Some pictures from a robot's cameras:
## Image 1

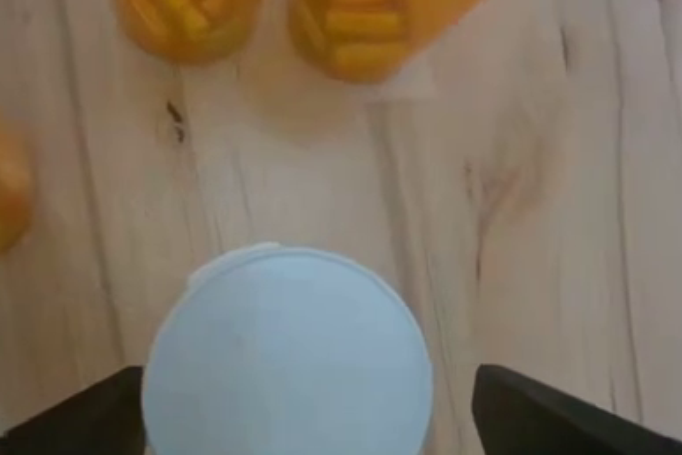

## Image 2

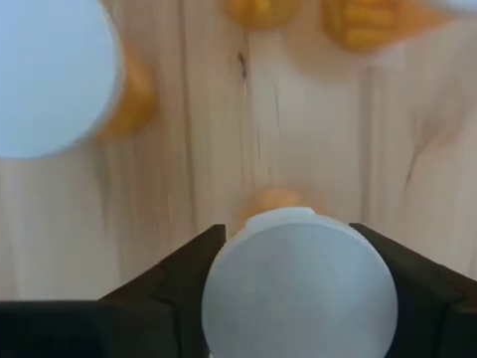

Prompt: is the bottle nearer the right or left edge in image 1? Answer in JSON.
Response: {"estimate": "left"}

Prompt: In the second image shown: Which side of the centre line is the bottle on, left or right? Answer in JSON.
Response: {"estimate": "right"}

